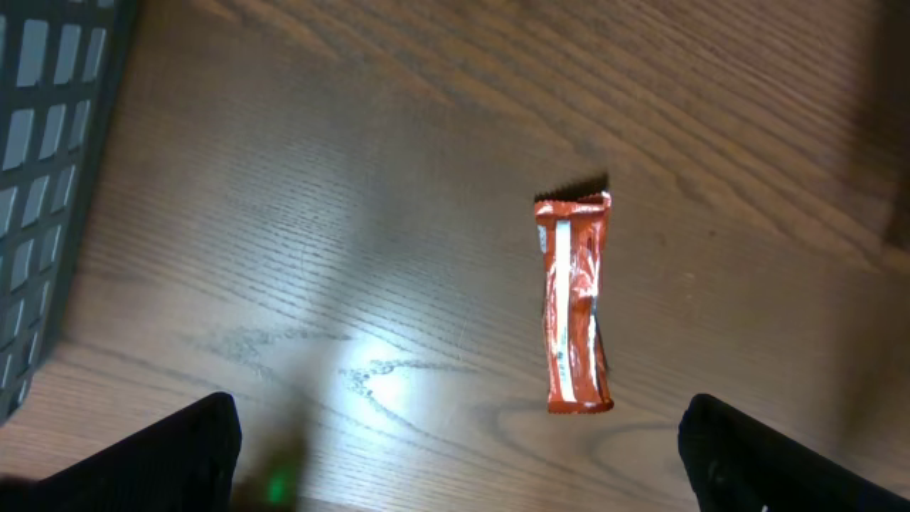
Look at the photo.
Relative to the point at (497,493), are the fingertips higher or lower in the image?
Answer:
Higher
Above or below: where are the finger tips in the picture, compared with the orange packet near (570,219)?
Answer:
Below
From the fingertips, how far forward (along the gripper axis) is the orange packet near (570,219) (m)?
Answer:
About 0.223 m
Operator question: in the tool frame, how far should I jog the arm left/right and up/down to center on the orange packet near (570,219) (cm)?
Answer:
Right: 7.7 cm, down: 4.3 cm
